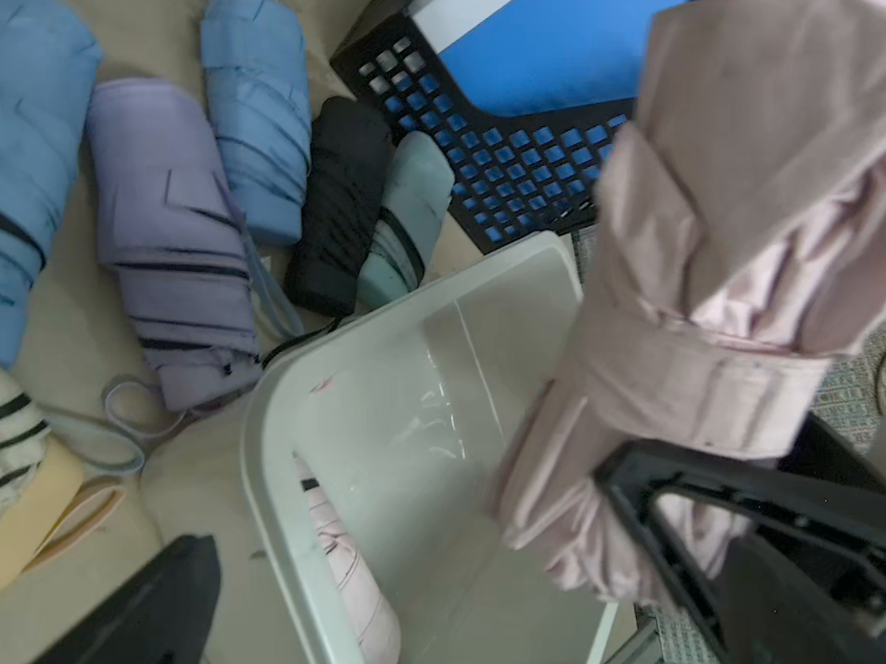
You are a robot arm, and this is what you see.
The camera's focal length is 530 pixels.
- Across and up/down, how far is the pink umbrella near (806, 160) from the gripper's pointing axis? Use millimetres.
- right 66 mm / up 58 mm
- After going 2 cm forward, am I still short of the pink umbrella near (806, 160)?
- yes
